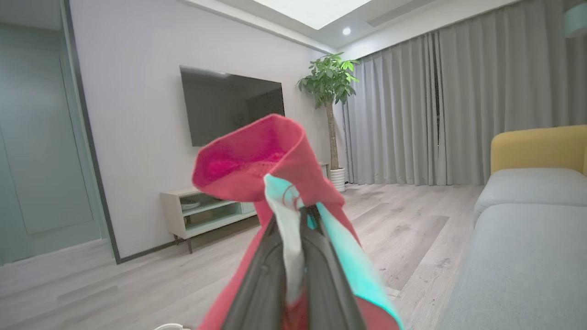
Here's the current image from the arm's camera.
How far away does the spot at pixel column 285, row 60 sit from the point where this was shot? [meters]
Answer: 2.95 metres
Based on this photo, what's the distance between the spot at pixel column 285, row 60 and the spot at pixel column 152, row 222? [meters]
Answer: 2.47 metres
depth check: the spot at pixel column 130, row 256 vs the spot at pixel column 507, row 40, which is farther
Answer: The spot at pixel column 507, row 40
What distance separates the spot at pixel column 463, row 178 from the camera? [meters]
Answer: 2.90 metres
